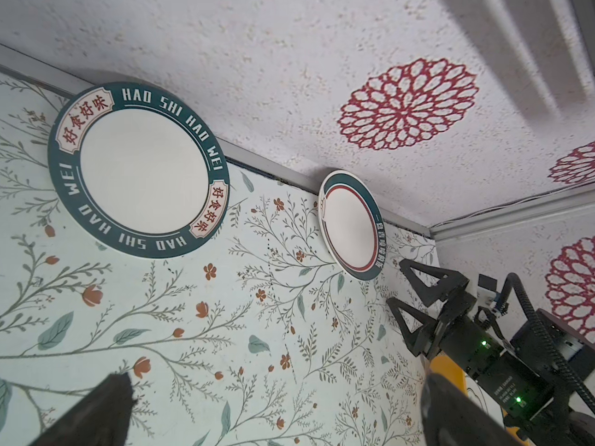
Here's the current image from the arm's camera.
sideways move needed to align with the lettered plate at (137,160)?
About 14.3 cm to the left, I think.
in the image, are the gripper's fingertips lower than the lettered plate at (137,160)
Yes.
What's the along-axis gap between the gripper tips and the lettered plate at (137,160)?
Approx. 26.0 cm.
